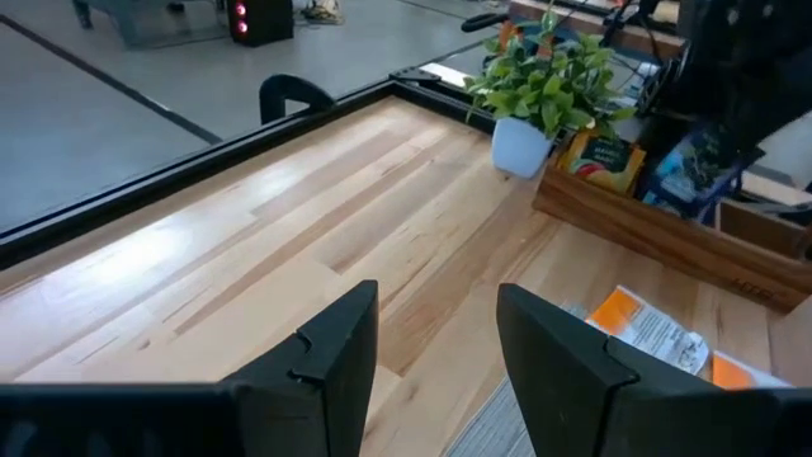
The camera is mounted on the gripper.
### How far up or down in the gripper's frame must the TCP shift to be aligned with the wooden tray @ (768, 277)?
Shift 4.1in down.

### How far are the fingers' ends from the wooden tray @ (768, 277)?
Distance is 15.5in.

